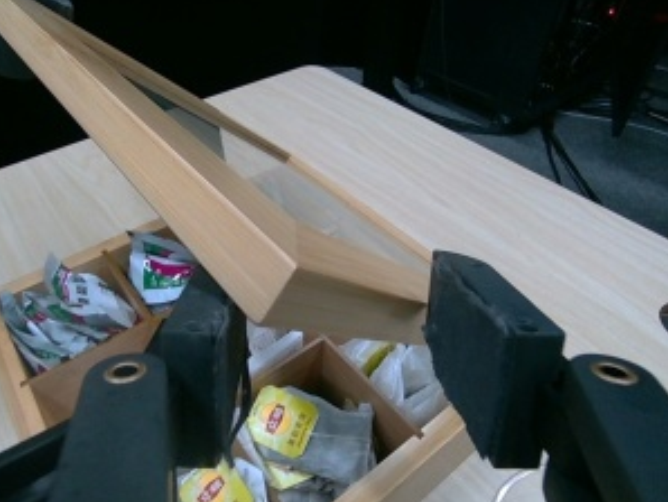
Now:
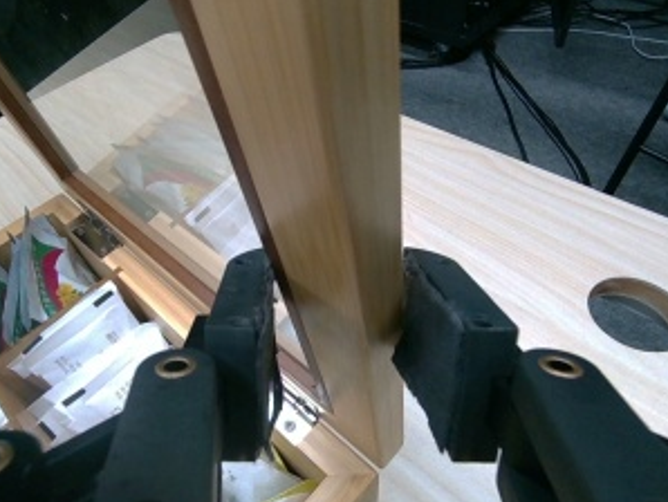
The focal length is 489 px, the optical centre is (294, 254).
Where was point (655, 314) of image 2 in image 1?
out of view
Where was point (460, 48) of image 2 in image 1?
[521, 122]
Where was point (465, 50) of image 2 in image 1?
[525, 124]
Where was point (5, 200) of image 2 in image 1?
hidden
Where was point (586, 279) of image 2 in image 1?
[658, 298]
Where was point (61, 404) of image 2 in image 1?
hidden
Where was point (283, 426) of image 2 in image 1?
hidden
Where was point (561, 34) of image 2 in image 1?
[619, 124]
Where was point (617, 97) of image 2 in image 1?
[664, 190]
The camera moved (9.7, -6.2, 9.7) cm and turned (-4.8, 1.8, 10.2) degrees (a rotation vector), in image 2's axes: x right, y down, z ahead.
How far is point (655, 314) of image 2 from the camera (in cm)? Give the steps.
In image 1: out of view, so can't triangulate
Depth by eye ~ 28.2 cm
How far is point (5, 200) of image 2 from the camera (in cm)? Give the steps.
In image 1: hidden, so can't triangulate
Depth by eye ~ 40.2 cm
